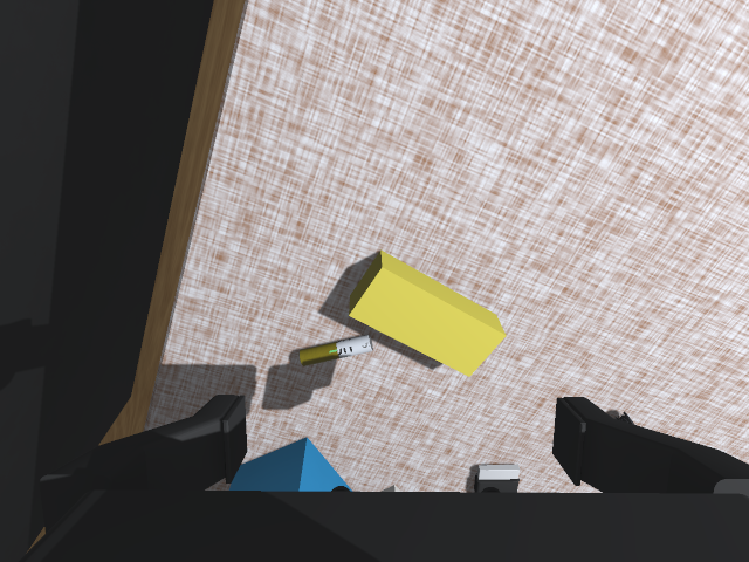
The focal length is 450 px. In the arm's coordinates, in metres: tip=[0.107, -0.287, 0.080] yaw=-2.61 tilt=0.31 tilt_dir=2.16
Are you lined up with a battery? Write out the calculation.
Battery: at (336, 350)
Spot straight below the gripper: (389, 299)
Gap right in the picture ≈ -0.030 m
Gap up in the picture ≈ -0.041 m
Picture right, in the arm's axes = (cos(yaw), sin(yaw)) = (cos(-2.61), sin(-2.61)) = (-0.862, -0.507)
Picture up, in the arm's axes = (-sin(yaw), cos(yaw)) = (0.507, -0.862)
Move = gap right · picture right + gap up · picture up = -0.030 · (-0.862, -0.507) + (-0.041) · (0.507, -0.862) = (0.005, 0.051) m
Goal = tip + move = (0.107, -0.287) + (0.005, 0.051) = (0.112, -0.236) m
Distance to move = √(0.005² + 0.051²) = 0.051 m
Lined up (within 0.02 m)? 0.051 ≥ 0.02, so no
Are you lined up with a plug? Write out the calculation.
Plug: at (497, 478)
Spot straight below the gripper: (389, 299)
Gap right in the picture ≈ 0.083 m
Gap up in the picture ≈ -0.158 m
Picture right, in the arm's axes = (cos(yaw), sin(yaw)) = (cos(-2.61), sin(-2.61)) = (-0.862, -0.507)
Picture up, in the arm's axes = (-sin(yaw), cos(yaw)) = (0.507, -0.862)
Move = gap right · picture right + gap up · picture up = 0.083 · (-0.862, -0.507) + (-0.158) · (0.507, -0.862) = (-0.152, 0.094) m
Goal = tip + move = (0.107, -0.287) + (-0.152, 0.094) = (-0.045, -0.193) m
Distance to move = √((-0.152)² + 0.094²) = 0.179 m
Lined up (within 0.02 m)? 0.179 ≥ 0.02, so no
